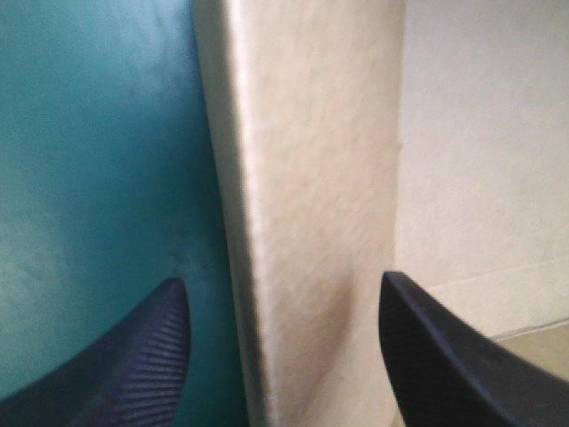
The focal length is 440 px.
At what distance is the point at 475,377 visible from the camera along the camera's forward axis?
73 mm

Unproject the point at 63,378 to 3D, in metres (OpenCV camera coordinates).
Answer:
(-0.036, 0.026, 0.073)

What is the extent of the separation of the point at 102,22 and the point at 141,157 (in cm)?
5.4

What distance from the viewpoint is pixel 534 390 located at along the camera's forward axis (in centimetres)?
6.9

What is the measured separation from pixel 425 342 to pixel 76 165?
0.498 feet

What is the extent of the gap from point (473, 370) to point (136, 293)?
0.159m

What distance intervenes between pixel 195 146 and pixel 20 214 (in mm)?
75

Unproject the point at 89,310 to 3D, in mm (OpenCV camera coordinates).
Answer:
(-86, 43, 199)

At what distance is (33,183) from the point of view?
180mm

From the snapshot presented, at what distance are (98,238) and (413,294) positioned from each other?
0.140 m

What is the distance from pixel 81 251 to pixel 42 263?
1.6 centimetres

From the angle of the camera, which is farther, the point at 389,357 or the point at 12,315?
the point at 12,315

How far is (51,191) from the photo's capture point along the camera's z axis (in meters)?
0.182

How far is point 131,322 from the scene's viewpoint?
0.092m

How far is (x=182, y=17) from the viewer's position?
0.572ft

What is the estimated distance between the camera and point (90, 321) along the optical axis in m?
0.201

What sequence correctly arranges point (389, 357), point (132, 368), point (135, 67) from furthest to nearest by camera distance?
point (135, 67) > point (389, 357) > point (132, 368)

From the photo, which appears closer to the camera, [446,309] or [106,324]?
[446,309]

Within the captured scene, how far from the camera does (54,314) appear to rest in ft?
0.644

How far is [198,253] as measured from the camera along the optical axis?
8.02 inches

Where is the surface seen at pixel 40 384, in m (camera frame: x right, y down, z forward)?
(-0.038, 0.027, 0.072)

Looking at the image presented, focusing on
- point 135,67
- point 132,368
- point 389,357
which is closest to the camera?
point 132,368

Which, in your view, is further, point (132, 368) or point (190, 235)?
point (190, 235)
